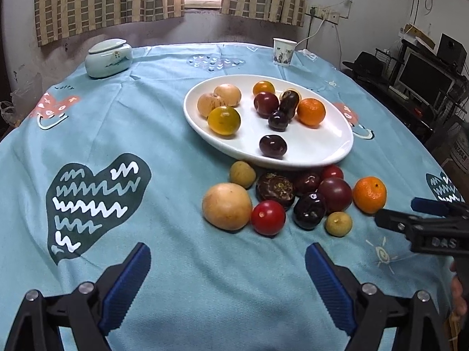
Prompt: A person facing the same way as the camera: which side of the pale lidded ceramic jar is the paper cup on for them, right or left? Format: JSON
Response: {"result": "right"}

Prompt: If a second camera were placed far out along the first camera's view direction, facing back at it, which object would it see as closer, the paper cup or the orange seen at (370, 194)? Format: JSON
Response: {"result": "the paper cup"}

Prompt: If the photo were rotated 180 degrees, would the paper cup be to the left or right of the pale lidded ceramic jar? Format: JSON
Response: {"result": "left"}

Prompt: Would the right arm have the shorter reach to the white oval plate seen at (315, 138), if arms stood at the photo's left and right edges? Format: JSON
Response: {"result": "yes"}

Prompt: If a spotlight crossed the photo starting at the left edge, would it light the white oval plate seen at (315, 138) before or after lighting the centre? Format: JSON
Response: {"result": "after"}

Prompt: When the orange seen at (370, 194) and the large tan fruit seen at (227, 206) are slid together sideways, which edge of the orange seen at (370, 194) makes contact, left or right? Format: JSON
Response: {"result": "left"}

